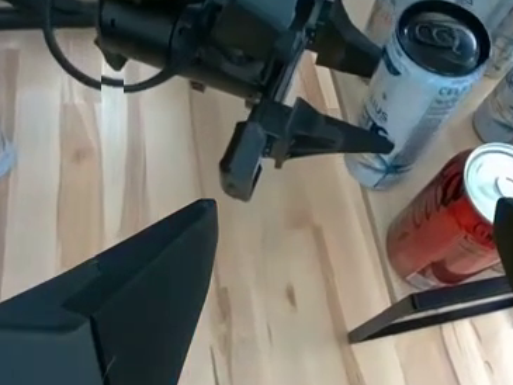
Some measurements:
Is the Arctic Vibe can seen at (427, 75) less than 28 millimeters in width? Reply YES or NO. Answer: NO
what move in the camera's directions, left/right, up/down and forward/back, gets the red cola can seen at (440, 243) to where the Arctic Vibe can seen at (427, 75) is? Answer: 13 millimeters to the left, 97 millimeters up, 25 millimeters back
